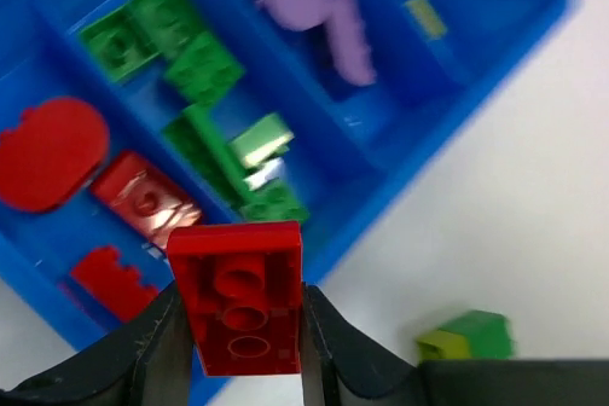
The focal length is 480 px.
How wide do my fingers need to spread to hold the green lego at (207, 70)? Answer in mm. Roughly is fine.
35
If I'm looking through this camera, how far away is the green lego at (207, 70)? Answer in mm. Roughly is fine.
262
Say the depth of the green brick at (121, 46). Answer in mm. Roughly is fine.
262
